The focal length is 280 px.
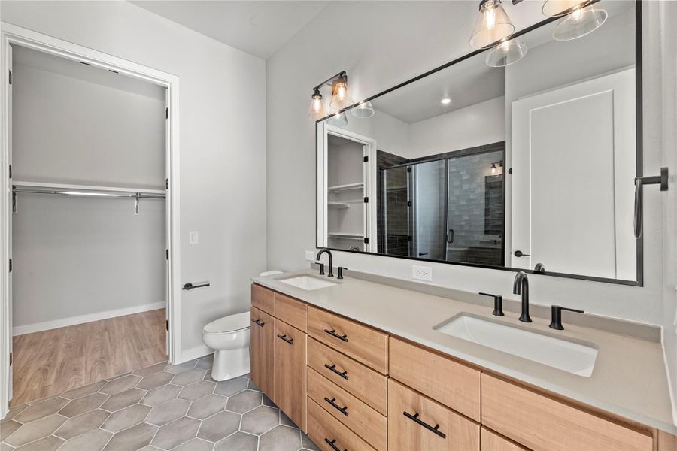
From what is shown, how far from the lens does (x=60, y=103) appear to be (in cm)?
313

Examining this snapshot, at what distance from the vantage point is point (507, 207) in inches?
48.7

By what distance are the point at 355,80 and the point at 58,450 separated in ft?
9.24

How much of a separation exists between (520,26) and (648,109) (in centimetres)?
62

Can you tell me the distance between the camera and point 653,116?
92 cm

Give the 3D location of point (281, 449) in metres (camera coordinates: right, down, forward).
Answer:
(-0.30, 1.20, 1.51)

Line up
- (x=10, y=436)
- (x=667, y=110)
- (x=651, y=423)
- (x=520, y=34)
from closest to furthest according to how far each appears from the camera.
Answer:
(x=651, y=423), (x=667, y=110), (x=520, y=34), (x=10, y=436)

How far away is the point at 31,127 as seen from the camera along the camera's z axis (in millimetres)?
3000

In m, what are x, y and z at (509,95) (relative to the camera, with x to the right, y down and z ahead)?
(0.76, -0.58, 1.25)

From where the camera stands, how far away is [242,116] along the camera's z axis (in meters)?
2.88

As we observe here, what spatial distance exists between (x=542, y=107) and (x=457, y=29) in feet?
2.09

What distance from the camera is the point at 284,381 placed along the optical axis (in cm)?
166

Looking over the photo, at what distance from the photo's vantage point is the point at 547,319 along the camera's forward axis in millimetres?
1119

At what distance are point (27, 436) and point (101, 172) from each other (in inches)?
111

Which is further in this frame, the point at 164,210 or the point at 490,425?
the point at 164,210

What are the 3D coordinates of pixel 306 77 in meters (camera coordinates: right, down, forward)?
(-0.28, -1.31, 2.47)

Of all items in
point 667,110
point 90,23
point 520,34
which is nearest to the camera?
point 667,110

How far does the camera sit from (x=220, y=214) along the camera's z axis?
2.74 meters

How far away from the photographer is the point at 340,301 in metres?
1.40

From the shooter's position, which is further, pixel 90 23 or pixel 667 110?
pixel 90 23

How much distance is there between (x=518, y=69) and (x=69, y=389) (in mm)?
3439

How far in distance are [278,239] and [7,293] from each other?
1.87m

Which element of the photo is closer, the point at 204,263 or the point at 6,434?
the point at 6,434
